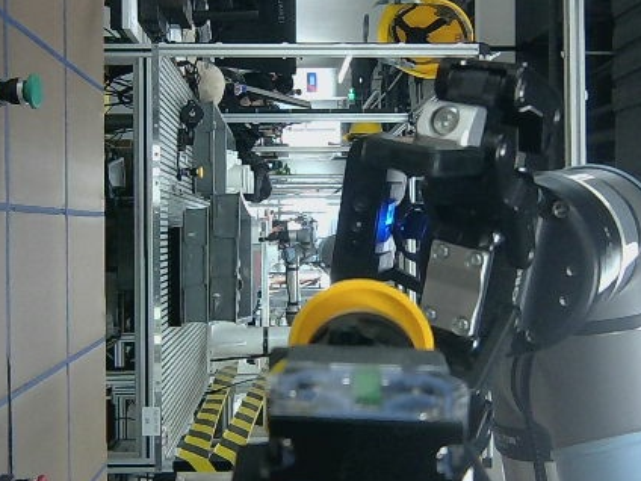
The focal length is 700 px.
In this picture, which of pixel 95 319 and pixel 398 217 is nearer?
pixel 398 217

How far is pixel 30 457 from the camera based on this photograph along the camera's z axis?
0.952 meters

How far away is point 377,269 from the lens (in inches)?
11.34

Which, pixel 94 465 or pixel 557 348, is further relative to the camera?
pixel 94 465

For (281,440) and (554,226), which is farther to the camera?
(554,226)

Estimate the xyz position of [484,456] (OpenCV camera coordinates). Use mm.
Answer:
(111, 147, 482)

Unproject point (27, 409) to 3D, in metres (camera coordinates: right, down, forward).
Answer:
(-0.398, 0.229, 0.943)

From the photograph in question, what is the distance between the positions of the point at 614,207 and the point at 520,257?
140mm

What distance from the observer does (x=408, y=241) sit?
0.285 metres

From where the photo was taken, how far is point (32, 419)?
957 millimetres

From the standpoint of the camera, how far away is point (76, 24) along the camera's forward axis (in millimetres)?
1152

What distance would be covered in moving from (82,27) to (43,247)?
425 millimetres

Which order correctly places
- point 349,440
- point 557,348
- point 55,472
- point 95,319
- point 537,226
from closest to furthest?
point 349,440, point 537,226, point 557,348, point 55,472, point 95,319

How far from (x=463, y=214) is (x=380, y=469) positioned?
0.430 ft

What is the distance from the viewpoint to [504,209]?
23.6cm

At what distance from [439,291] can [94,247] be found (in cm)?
112.4

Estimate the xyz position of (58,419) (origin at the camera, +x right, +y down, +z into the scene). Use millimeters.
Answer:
(-403, 275, 1067)

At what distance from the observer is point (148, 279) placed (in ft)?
5.855

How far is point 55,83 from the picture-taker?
1046 millimetres

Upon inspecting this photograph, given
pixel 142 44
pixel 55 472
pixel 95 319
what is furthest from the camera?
pixel 142 44

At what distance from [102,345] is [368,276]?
1.134 meters

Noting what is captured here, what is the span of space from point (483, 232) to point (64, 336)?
978mm

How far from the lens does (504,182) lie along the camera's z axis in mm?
231
